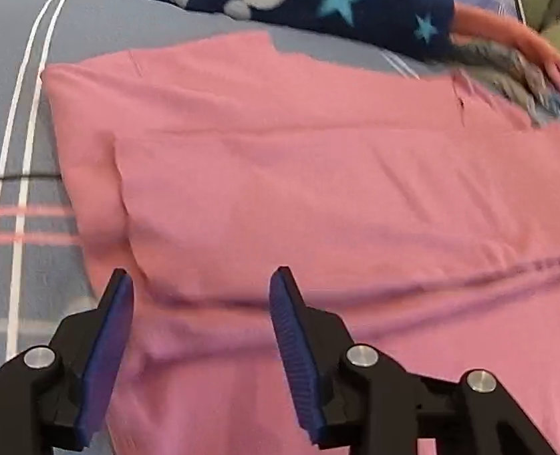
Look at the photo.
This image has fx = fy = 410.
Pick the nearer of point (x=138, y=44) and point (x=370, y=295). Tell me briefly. It looks like point (x=370, y=295) is nearer.
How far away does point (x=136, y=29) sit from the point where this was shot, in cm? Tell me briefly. It's roughly 26.1 cm from the lens.
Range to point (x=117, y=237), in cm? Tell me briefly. 14.4 cm.
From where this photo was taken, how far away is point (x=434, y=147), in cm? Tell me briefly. I'd estimate 25.9 cm.
